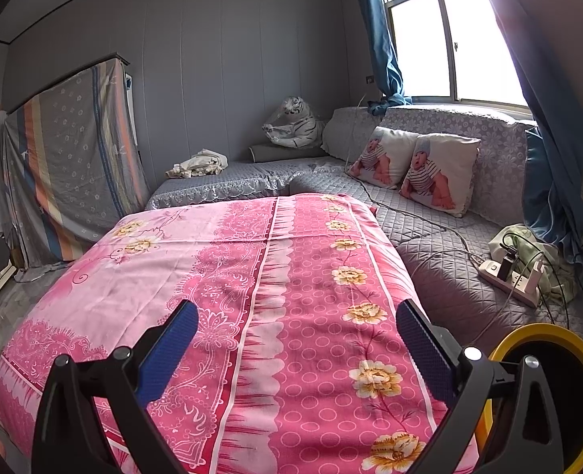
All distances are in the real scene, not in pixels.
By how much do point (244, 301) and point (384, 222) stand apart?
2.072ft

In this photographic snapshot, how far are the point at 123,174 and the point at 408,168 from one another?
2027 mm

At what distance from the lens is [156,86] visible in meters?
1.790

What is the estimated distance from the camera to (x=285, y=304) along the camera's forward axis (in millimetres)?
317

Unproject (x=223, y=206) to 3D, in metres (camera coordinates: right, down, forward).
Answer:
(-0.186, -0.082, 0.651)

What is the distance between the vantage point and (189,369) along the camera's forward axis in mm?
223

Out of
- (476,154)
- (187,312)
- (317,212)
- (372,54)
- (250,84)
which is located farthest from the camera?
(250,84)

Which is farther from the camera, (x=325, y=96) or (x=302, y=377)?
(x=325, y=96)

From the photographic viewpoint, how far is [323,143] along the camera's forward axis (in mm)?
2272

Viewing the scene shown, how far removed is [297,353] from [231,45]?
2.629m

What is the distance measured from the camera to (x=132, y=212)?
1.735 metres

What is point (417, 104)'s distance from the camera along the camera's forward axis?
158.5 cm

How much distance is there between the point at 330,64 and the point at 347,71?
0.222 metres

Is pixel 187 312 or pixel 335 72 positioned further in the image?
pixel 335 72

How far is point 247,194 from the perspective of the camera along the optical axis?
1519 millimetres

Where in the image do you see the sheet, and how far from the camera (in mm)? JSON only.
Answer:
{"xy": [218, 271], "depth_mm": 397}

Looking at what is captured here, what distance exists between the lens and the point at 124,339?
252 millimetres

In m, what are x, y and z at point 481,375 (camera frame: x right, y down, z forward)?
(0.056, 0.042, 0.048)
